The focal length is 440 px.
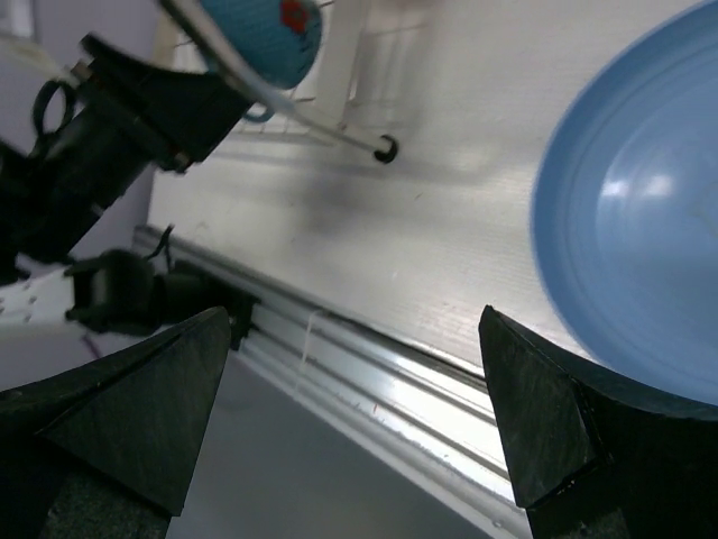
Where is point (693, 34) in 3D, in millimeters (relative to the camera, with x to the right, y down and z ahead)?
(163, -116, 218)

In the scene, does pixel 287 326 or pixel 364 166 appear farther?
pixel 287 326

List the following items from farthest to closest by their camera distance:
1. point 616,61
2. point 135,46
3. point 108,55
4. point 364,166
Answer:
point 135,46
point 364,166
point 108,55
point 616,61

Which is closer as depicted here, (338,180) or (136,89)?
(136,89)

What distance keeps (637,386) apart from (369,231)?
309 mm

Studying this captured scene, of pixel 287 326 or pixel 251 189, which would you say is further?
pixel 251 189

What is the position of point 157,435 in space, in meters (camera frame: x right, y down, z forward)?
(-0.049, 0.039, 0.102)

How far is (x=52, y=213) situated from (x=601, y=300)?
0.360 m

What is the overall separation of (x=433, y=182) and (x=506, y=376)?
24.1 centimetres

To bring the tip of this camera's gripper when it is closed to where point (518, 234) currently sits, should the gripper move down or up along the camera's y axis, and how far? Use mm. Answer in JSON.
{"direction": "up", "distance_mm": 41}

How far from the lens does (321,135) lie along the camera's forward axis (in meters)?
0.334

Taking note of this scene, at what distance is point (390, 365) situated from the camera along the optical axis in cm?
35.8

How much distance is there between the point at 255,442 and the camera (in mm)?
478

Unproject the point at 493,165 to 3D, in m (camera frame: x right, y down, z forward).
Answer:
(0.088, -0.071, 0.309)

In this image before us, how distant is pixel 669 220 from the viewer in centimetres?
23.1

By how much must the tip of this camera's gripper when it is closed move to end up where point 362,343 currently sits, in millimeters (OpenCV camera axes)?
(1, 47, 231)

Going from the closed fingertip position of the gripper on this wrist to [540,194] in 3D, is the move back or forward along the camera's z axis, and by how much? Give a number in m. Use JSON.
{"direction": "forward", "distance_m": 0.110}

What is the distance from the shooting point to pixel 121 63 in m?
0.288

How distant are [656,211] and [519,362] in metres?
0.178

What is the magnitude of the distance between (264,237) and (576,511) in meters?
0.452

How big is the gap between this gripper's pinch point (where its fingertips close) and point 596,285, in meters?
0.170

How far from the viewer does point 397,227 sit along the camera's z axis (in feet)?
1.195

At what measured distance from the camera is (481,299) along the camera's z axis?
0.308 m

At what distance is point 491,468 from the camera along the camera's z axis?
0.293 metres

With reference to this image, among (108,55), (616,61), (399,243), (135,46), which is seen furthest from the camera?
(135,46)

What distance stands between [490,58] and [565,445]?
0.982 ft

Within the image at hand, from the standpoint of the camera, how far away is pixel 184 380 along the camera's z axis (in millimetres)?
116
